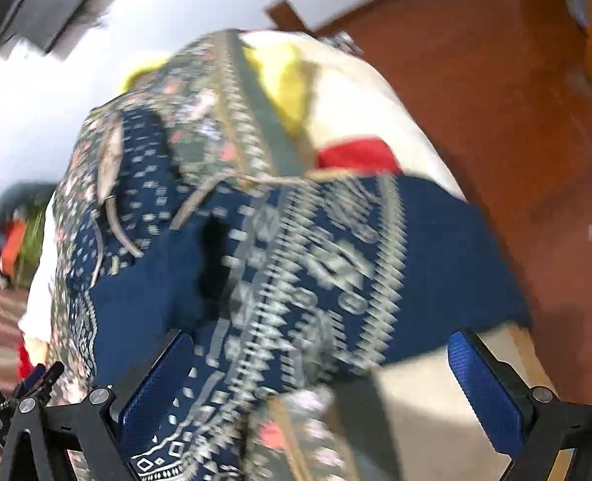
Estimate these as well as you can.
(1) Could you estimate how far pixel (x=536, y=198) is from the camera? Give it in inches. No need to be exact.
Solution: about 23 inches
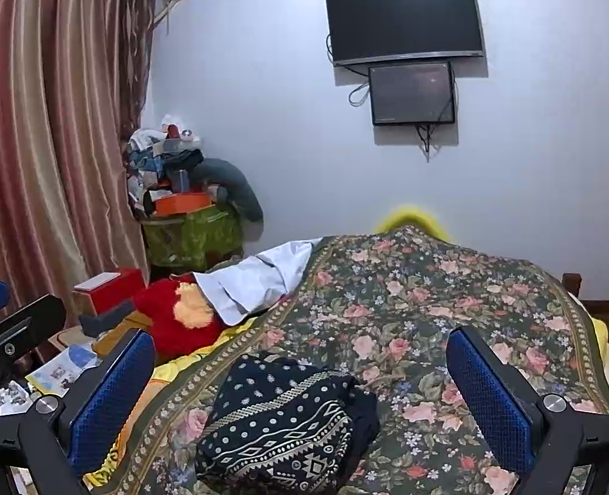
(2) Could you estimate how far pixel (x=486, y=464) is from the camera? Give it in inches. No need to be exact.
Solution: about 13 inches
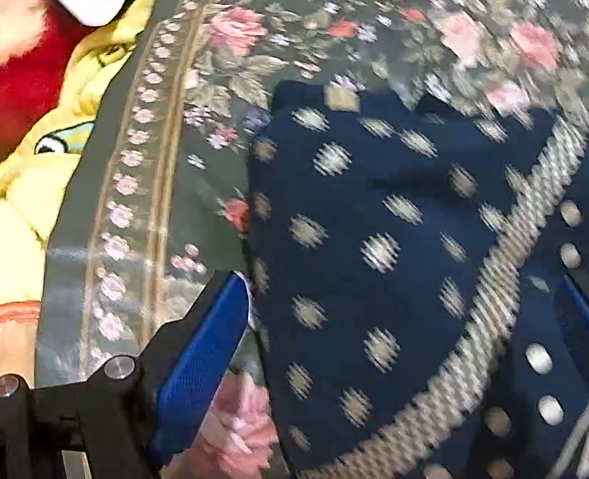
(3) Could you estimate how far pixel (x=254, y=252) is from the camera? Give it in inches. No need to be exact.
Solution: about 7 inches
